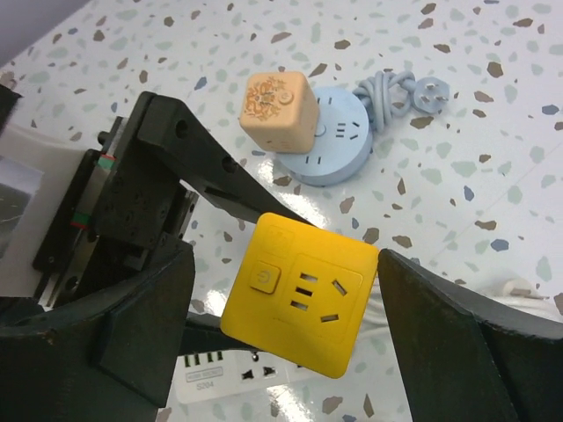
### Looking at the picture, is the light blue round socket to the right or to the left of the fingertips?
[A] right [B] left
A

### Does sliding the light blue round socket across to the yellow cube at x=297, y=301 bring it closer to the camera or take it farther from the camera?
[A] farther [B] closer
B

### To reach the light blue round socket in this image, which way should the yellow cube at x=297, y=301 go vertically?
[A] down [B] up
B

